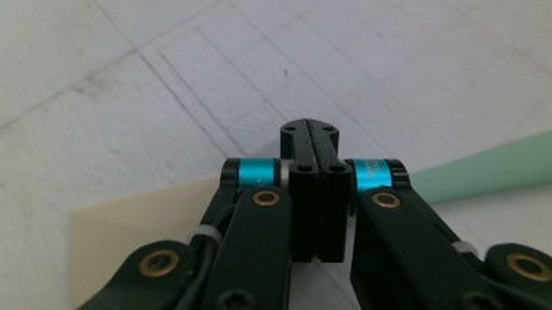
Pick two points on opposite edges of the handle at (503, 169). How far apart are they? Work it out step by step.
Actual span ≈ 1.6 cm
Opposite edges: (498, 147), (509, 190)
Span in pixels = √((509 − 498)² + (190 − 147)²) = 44 px
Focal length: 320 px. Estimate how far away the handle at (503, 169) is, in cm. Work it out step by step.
Distance = focal length × actual span / span in pixels = 320 × 1.6 / 44 = 11.6 cm
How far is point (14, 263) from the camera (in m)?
0.098
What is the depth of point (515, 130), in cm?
12.2
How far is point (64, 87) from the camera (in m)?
0.126
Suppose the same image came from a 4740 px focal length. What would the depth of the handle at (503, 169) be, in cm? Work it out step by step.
Distance = focal length × actual span / span in pixels = 4740 × 1.6 / 44 = 172.4 cm
